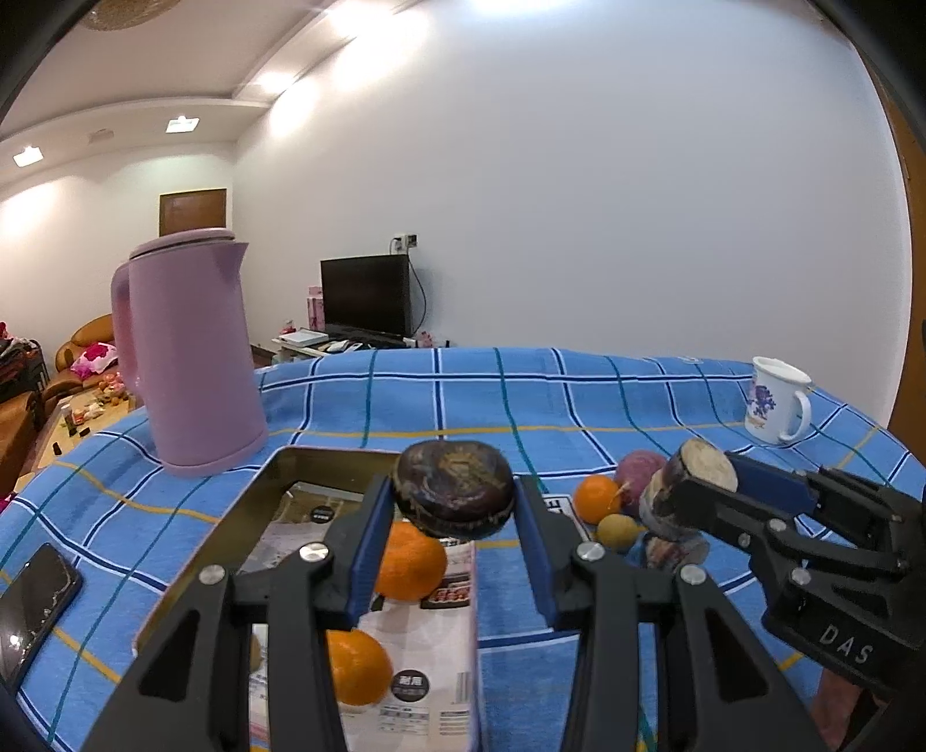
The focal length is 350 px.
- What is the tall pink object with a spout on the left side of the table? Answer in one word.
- Kettle
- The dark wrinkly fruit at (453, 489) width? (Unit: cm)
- 3.9 cm
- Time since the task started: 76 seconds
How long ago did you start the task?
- I started the task 76 seconds ago.
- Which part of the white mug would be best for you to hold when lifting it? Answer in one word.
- Handle
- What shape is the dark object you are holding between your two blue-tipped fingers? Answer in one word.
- Round
